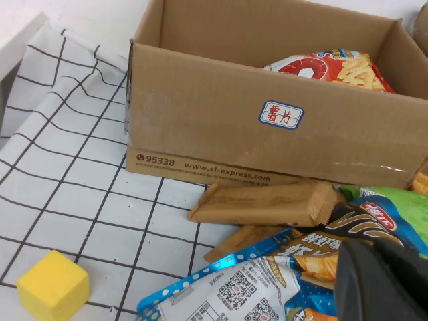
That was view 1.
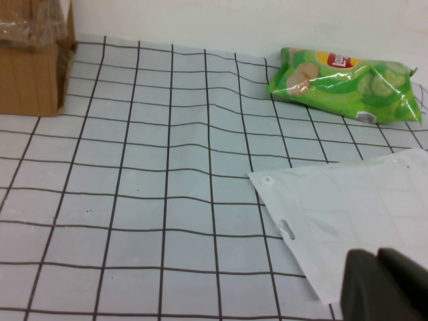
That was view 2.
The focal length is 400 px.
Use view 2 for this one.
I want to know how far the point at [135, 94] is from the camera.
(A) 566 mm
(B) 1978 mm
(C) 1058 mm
A
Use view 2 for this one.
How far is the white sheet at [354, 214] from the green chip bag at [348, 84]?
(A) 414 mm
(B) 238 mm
B
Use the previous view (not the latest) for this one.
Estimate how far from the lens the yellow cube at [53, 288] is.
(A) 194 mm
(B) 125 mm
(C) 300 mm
C
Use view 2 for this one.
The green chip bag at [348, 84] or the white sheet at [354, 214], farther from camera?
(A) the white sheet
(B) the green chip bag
B
